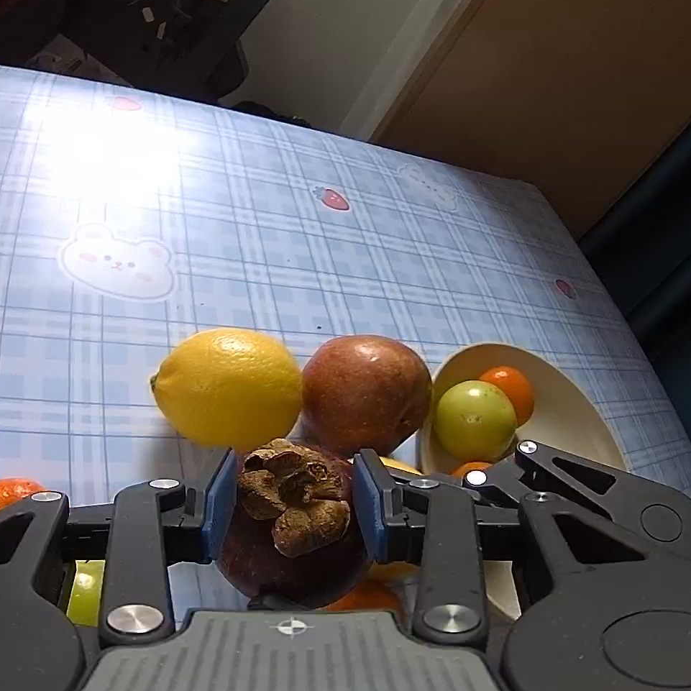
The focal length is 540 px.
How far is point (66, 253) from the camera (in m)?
0.28
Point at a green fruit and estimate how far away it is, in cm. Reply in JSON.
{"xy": [473, 417], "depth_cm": 27.6}
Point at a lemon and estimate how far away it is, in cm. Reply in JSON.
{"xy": [228, 386], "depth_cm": 21.4}
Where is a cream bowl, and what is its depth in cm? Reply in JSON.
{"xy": [570, 413], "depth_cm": 34.9}
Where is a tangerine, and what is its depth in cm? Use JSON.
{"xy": [508, 388], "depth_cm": 31.0}
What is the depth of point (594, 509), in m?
0.16
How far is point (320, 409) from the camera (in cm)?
24.0
